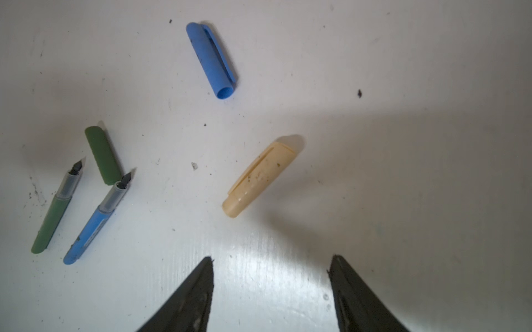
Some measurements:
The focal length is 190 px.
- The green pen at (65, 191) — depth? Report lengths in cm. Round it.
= 19
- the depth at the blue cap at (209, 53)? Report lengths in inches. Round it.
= 5
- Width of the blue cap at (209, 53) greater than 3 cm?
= no
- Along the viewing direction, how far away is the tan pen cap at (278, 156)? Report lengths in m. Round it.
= 0.11
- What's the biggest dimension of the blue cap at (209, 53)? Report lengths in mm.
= 56
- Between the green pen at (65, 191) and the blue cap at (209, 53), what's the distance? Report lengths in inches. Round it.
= 8
